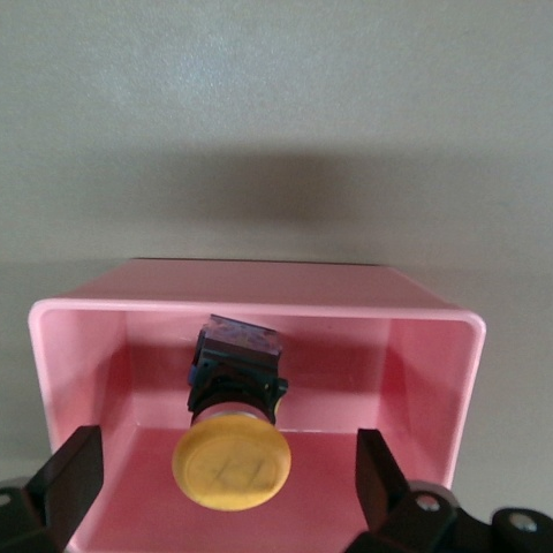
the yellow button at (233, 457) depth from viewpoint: 141 mm
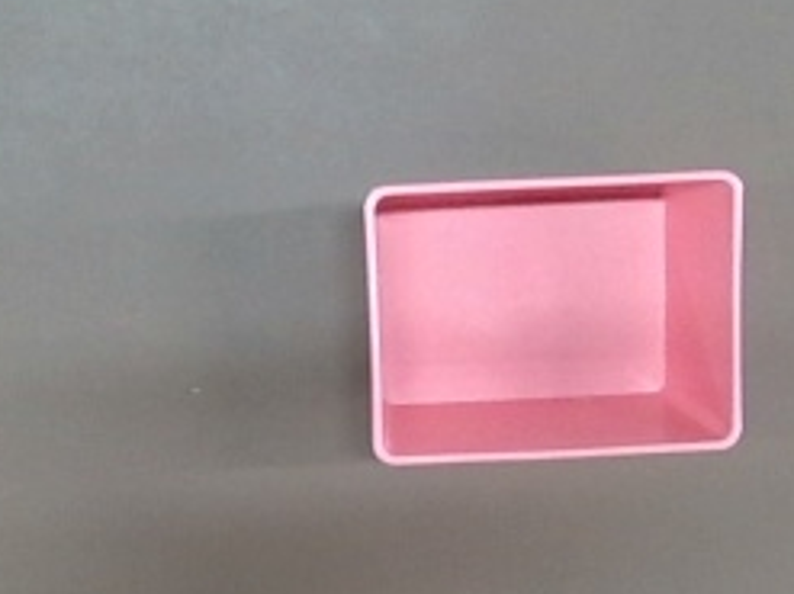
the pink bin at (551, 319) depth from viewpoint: 549 mm
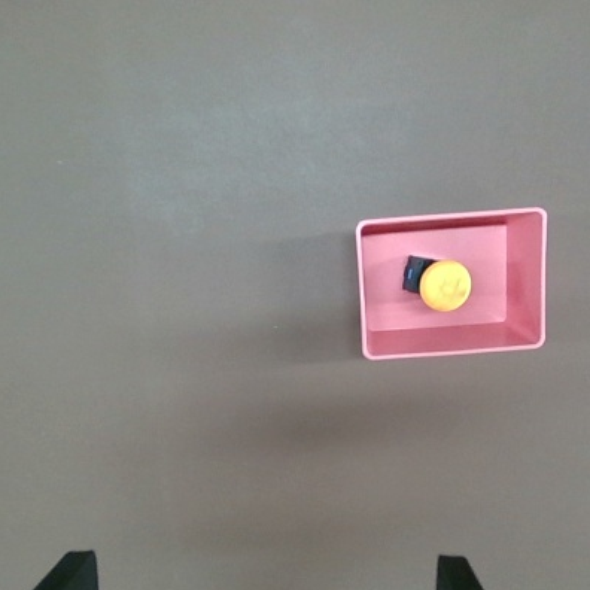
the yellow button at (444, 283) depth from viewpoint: 432 mm
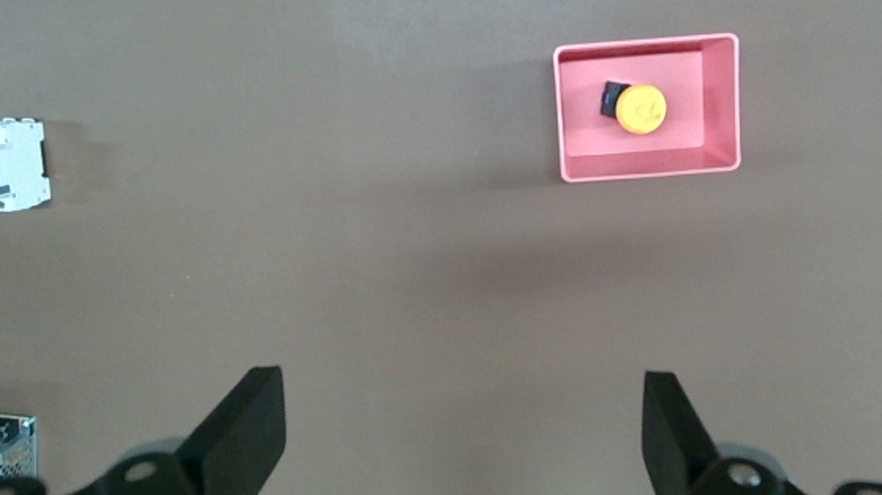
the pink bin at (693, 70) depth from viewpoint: 545 mm
